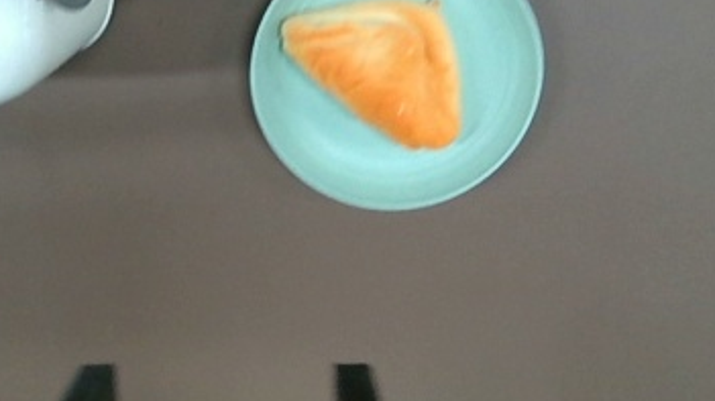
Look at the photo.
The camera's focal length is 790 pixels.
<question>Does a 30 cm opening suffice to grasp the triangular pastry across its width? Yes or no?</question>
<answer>Yes.</answer>
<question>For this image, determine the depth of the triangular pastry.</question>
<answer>51.5 cm.</answer>
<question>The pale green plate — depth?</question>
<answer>58.4 cm.</answer>
